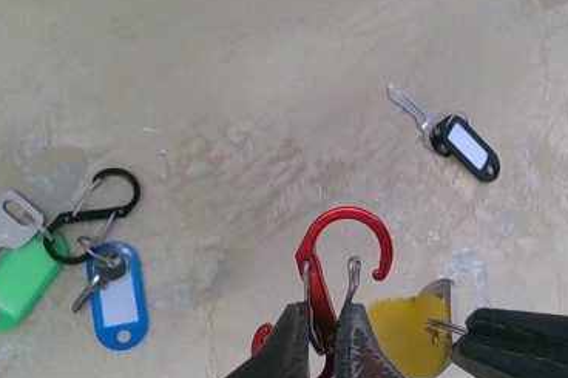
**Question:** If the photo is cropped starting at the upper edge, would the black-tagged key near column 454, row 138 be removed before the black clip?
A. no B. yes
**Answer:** B

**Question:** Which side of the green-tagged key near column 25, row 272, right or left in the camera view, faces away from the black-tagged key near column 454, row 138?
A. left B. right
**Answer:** A

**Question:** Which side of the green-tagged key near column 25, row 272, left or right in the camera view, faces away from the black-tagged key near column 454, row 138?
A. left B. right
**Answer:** A

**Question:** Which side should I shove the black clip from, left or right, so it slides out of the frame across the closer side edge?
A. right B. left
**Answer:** A

